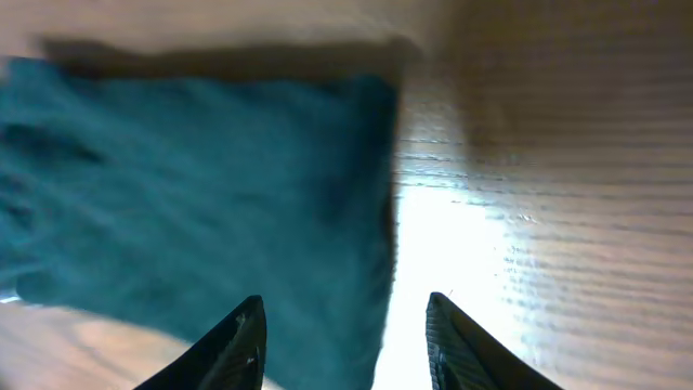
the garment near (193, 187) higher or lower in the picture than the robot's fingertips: higher
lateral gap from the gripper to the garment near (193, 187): 6.8 cm left
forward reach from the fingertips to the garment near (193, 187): 7.2 cm
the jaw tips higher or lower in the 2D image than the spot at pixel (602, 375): higher
